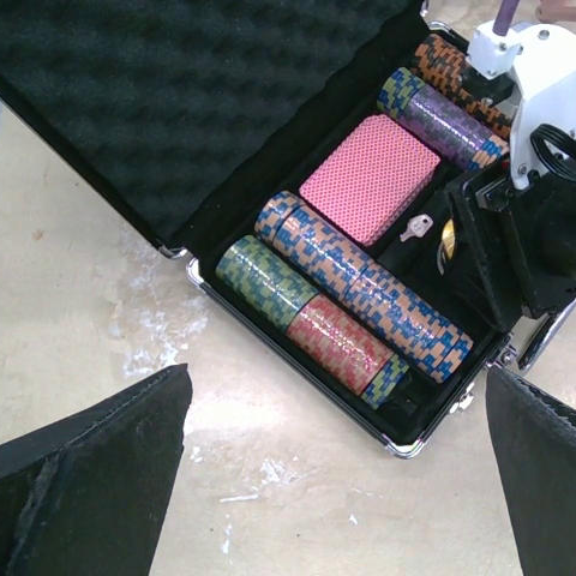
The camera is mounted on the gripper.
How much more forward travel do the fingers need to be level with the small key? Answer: roughly 23.4 cm
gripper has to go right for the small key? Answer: yes
